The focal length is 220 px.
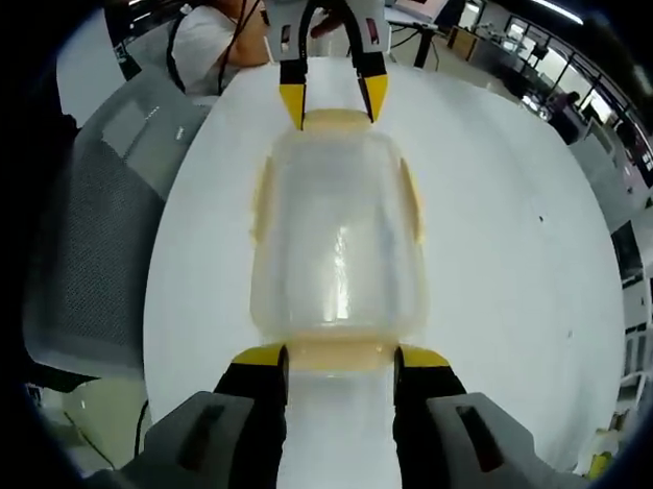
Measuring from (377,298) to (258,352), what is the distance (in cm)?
11.3

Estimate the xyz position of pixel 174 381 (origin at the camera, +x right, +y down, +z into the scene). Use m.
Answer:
(-0.163, 0.142, 0.159)

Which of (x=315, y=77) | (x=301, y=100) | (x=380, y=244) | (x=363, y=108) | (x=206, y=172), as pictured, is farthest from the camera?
(x=315, y=77)

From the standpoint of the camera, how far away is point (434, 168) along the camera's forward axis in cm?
26.3

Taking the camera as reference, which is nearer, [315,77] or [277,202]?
[277,202]

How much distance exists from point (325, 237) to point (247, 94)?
35.9 cm

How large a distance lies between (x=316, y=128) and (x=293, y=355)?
0.181 meters

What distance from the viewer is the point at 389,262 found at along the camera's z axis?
189mm

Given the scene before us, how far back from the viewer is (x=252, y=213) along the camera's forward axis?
0.232 m

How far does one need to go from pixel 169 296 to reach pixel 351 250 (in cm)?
20.2

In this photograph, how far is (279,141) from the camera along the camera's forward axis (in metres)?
0.269

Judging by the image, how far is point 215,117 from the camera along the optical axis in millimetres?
315

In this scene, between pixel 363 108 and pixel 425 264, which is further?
pixel 363 108

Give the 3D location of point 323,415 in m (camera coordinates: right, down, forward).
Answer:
(-0.004, 0.152, 0.154)

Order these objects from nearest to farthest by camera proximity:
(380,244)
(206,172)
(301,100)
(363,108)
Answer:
(301,100)
(380,244)
(206,172)
(363,108)

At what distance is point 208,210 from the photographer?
0.773ft

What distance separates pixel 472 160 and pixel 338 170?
0.760 feet

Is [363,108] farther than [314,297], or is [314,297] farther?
[363,108]

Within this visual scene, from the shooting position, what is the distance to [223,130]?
29.5 centimetres

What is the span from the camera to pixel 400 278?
0.615 feet

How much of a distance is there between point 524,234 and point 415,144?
0.695 ft

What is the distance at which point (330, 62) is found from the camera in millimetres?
407

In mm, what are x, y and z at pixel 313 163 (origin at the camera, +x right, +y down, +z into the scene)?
(-14, -85, 221)
